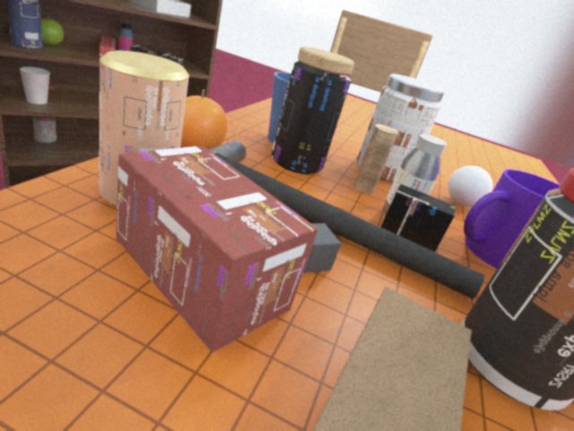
what is distance of the jar seen at <311, 109> to the camera
45.6 cm

Work out how far the jar seen at <311, 109> is from the box seen at <211, 240>.
29.2 cm

Could you work out the distance between pixel <194, 206> and the hammer seen at <359, 228>?
18.9 cm

Which is more close to camera, the box seen at <211, 240> or the hammer seen at <359, 228>?
The box

the depth at pixel <194, 206>?
23.1 cm

Checking: how far is pixel <378, 61> from pixel <206, 279>?
179.5 cm

